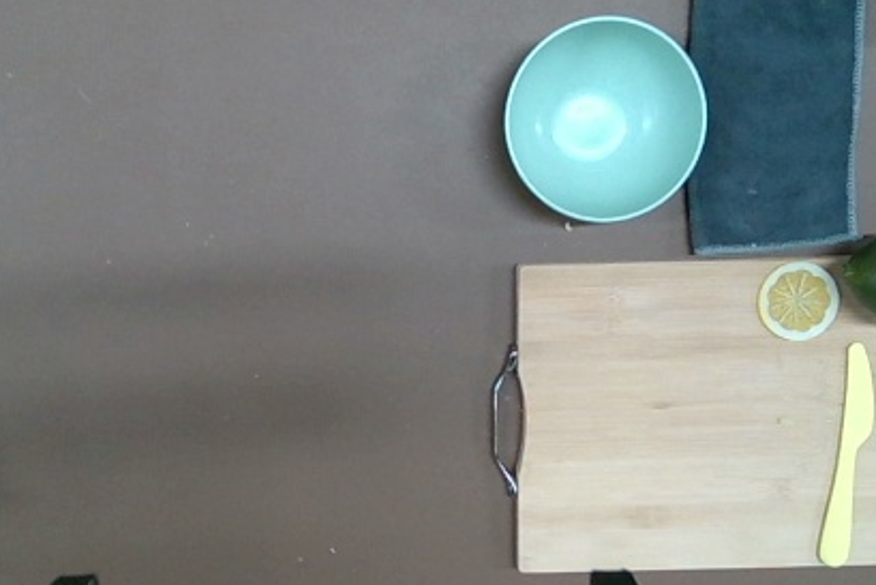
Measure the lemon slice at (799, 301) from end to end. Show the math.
Actual size: about 5.8 cm
Endpoints: (759, 301), (838, 301)
Size in the image = 838 - 759 = 79 px
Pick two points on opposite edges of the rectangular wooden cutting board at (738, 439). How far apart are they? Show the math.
Actual size: about 23.6 cm
Endpoints: (738, 260), (738, 566)
Size in the image = 566 - 260 = 306 px
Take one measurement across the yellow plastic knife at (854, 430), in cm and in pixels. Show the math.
Actual size: about 16.8 cm
Endpoints: (834, 566), (866, 350)
Size in the image = sqrt((866 - 834)^2 + (566 - 350)^2) = 218 px
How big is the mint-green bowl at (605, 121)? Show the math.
Actual size: about 13.4 cm
Endpoints: (606, 18), (606, 221)
Size in the image = 221 - 18 = 203 px
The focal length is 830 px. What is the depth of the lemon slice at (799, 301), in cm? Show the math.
Distance = focal length * actual size / size in the image = 830 * 5.8 / 79 = 60.9 cm
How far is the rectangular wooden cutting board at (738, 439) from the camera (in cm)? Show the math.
Distance = focal length * actual size / size in the image = 830 * 23.6 / 306 = 64.0 cm
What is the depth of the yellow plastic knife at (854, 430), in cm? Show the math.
Distance = focal length * actual size / size in the image = 830 * 16.8 / 218 = 64.0 cm
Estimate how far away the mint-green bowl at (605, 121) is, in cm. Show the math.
Distance = focal length * actual size / size in the image = 830 * 13.4 / 203 = 54.8 cm
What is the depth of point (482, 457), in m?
0.629
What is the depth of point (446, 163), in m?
0.599
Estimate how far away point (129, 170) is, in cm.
59.8
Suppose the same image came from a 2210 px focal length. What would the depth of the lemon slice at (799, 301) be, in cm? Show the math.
Distance = focal length * actual size / size in the image = 2210 * 5.8 / 79 = 162.3 cm
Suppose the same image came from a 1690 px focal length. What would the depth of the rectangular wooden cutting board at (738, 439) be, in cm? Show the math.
Distance = focal length * actual size / size in the image = 1690 * 23.6 / 306 = 130.3 cm
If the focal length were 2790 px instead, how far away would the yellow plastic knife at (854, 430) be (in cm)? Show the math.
Distance = focal length * actual size / size in the image = 2790 * 16.8 / 218 = 215.0 cm
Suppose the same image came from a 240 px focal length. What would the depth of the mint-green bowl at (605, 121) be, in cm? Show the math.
Distance = focal length * actual size / size in the image = 240 * 13.4 / 203 = 15.8 cm
